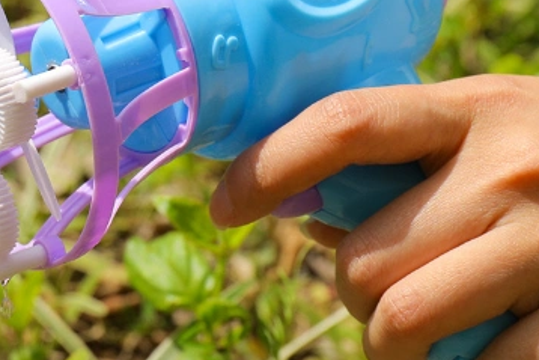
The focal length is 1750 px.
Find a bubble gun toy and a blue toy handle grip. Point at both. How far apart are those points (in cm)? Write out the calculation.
Bubble gun toy: at (152, 51), depth ≈ 46.6 cm
Blue toy handle grip: at (365, 204), depth ≈ 50.2 cm
Difference across the image ≈ 7.3 cm
Depth difference = 50.2 - 46.6 = 3.6 cm
Straight-line distance = √(difference across the image² + depth difference²) = √(7.3² + 3.6²) = 8.1 cm
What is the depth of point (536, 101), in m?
0.50
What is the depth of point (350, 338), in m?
0.63
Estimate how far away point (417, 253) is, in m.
0.48
